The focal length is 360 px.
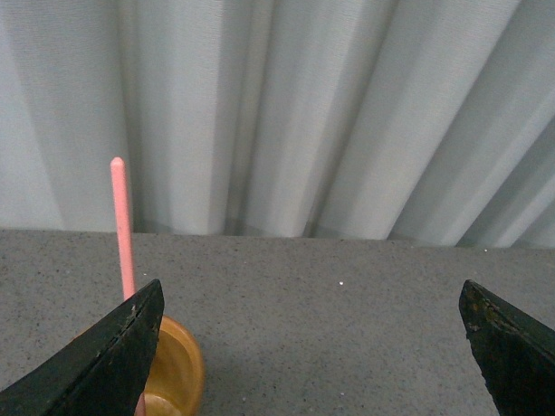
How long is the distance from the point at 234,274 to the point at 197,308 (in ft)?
0.205

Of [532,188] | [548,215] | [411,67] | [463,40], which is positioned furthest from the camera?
[548,215]

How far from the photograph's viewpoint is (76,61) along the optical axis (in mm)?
298

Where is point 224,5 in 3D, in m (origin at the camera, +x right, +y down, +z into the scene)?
(-0.043, -0.163, 0.288)

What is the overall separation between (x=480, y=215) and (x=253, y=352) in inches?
15.98

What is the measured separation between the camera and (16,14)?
0.855 feet

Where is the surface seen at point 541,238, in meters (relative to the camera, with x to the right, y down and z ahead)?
(0.427, 0.049, 0.579)

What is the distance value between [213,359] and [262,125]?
26.2 cm

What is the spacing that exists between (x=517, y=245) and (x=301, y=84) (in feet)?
1.511

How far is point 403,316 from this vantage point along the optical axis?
421 millimetres

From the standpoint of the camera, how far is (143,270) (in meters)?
0.399

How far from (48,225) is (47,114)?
0.515ft

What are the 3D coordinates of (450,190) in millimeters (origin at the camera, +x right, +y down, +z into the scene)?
(242, -25, 503)

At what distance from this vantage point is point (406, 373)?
1.200 feet

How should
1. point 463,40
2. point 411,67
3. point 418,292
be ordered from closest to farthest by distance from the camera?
point 463,40 < point 411,67 < point 418,292

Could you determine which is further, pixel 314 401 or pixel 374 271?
pixel 374 271

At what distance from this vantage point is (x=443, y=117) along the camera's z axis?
0.390 metres

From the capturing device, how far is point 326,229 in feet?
1.815

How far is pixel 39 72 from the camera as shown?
11.48 inches

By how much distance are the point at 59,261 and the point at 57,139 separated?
135mm

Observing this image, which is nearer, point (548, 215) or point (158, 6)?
point (158, 6)

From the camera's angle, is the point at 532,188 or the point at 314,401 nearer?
the point at 314,401

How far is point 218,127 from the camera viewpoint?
0.367 meters
